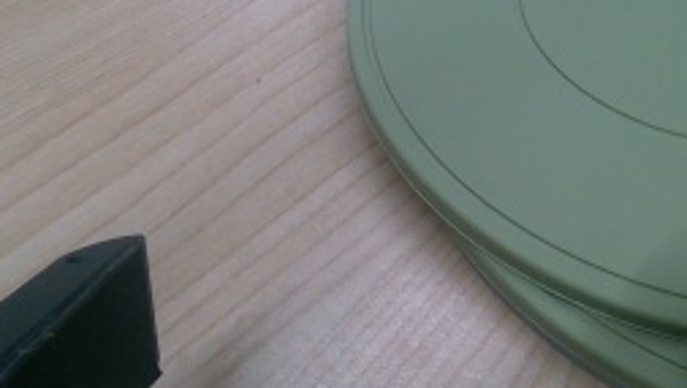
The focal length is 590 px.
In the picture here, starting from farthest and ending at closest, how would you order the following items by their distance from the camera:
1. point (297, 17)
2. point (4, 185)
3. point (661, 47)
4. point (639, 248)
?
point (297, 17) > point (4, 185) > point (661, 47) > point (639, 248)

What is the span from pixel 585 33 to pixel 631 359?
0.066 meters

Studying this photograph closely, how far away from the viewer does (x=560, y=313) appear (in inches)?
4.07

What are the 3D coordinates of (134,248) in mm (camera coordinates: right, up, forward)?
(-29, -8, 83)

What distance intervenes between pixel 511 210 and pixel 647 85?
0.129 ft

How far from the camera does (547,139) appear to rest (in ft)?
0.341

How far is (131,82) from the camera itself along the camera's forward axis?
0.500 feet

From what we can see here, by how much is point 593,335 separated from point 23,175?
12.7cm

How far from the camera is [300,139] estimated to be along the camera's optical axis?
13.8 centimetres

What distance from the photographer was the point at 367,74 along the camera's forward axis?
0.383 ft

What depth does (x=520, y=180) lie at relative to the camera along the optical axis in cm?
10.0

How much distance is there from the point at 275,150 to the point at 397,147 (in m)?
0.041

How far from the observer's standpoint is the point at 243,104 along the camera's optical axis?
146 mm

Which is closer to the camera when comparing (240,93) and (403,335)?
(403,335)

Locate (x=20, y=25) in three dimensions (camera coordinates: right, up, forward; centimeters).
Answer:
(-8.9, 4.6, 16.8)

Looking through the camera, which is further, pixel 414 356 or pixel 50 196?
pixel 50 196

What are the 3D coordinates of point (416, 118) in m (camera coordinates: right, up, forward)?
(0.013, 0.014, 0.107)

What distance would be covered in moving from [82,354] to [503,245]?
0.072 metres

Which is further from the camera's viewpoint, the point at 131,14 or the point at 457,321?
the point at 131,14

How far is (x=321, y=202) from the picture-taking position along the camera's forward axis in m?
0.129

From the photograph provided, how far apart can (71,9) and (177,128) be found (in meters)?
0.058

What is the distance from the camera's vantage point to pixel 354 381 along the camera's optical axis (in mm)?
107

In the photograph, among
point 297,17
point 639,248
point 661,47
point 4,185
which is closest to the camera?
point 639,248
